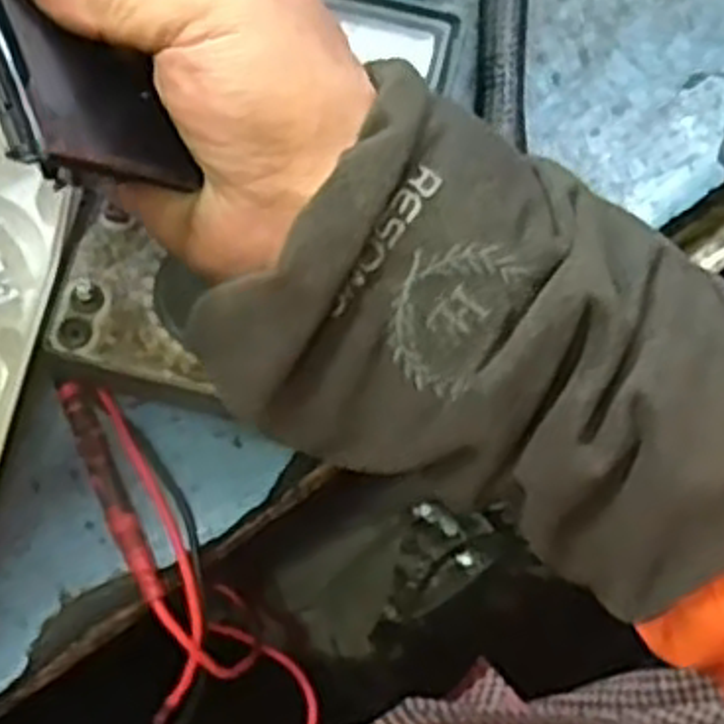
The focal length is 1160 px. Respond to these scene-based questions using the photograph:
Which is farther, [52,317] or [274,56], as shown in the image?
[52,317]

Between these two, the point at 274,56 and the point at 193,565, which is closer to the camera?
the point at 274,56

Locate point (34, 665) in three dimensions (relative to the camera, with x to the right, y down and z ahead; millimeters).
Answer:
(-108, 100, 393)

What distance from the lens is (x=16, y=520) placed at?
0.410 meters

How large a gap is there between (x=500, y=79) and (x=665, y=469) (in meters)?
0.203

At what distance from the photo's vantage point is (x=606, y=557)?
0.366 meters

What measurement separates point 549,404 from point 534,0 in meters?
0.250

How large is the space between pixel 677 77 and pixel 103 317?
10.75 inches

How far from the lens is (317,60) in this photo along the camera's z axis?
31.8 cm

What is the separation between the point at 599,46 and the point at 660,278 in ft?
0.654

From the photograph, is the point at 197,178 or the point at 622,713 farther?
the point at 622,713

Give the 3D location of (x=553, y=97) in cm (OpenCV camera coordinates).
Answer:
(8.3, -11.4, 49.4)

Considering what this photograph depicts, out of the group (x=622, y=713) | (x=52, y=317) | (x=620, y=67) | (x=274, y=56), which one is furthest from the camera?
(x=622, y=713)

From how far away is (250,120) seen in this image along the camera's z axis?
12.20 inches

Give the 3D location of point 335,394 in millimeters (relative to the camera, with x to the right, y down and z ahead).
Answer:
(-8, 9, 337)

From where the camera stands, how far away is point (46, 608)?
0.396 meters

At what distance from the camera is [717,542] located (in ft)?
1.138

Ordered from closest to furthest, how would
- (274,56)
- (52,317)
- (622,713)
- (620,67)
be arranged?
(274,56)
(52,317)
(620,67)
(622,713)

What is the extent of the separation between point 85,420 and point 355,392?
128mm

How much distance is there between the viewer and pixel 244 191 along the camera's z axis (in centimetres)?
32.4

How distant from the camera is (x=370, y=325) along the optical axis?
326mm

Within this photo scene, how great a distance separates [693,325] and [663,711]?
288mm

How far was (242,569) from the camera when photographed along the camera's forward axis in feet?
3.489
